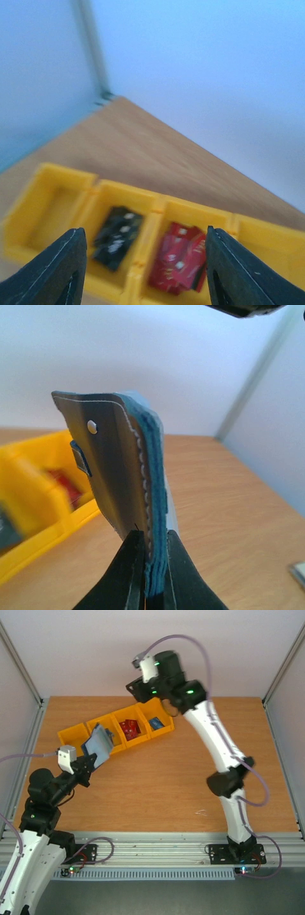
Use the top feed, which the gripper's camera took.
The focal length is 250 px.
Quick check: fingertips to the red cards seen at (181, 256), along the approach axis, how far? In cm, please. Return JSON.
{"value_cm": 23.7}
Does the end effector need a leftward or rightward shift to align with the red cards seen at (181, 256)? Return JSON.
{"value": "right"}
